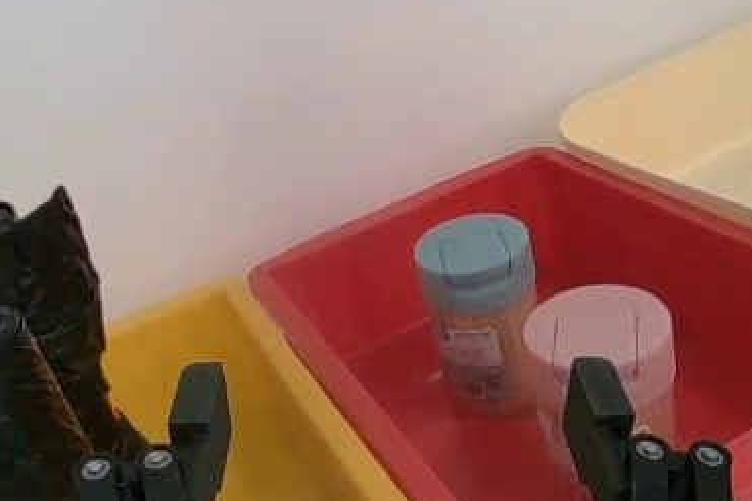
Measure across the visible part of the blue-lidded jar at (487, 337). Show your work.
True size ≈ 8.6 cm
Opposite edges: (467, 215), (500, 415)
Size in the image = √((500 − 467)² + (415 − 215)²) = 203 px
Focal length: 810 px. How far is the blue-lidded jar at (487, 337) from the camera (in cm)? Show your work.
Distance = focal length × true size ÷ size in the image = 810 × 8.6 ÷ 203 = 34.3 cm
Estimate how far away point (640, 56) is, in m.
0.512
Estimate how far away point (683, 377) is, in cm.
34.5
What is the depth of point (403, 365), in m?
0.396
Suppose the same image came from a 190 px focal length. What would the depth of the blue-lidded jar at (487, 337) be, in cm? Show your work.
Distance = focal length × true size ÷ size in the image = 190 × 8.6 ÷ 203 = 8.0 cm
